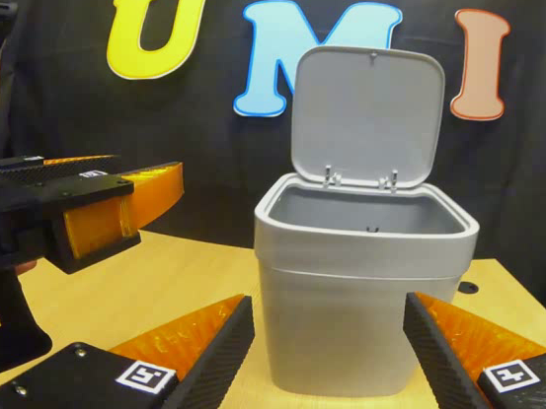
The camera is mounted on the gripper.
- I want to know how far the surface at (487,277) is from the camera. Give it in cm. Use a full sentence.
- Along the camera's viewing axis, the surface at (487,277) is 54.0 centimetres out.
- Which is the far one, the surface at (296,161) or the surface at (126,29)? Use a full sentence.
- Comparing the surface at (126,29) and the surface at (296,161), the more distant object is the surface at (126,29).
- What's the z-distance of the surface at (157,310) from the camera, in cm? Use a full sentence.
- The camera sees the surface at (157,310) at a depth of 46.7 centimetres.
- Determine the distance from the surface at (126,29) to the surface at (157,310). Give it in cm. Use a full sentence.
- The real-world distance between the surface at (126,29) and the surface at (157,310) is approximately 70.1 centimetres.
